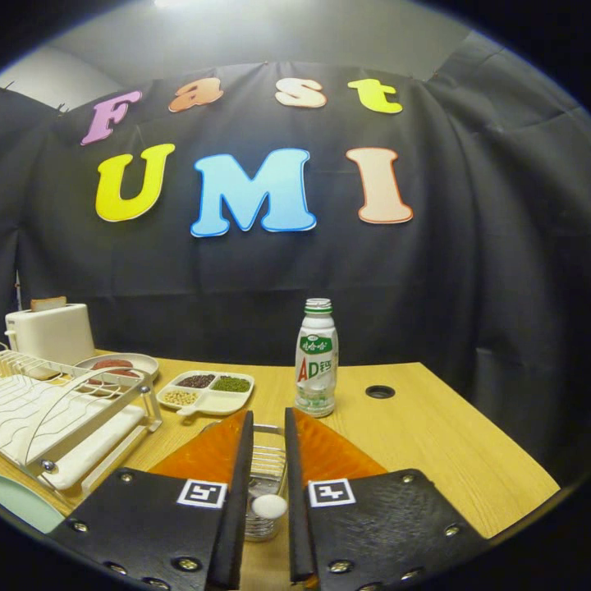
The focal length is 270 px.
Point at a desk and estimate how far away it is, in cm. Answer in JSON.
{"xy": [432, 435], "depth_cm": 27.7}
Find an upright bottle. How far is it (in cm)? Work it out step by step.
Location: (316, 357)
Opposite edges: (295, 357), (338, 357)
Apparent size = 338 − 295 = 43 px
True size ≈ 5.9 cm
Distance = focal length × true size / apparent size = 270 × 5.9 / 43 = 37.0 cm
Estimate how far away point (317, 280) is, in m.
0.701
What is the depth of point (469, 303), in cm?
62.9
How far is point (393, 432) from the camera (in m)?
0.309
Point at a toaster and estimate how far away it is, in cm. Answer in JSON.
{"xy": [49, 330], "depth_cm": 41.8}
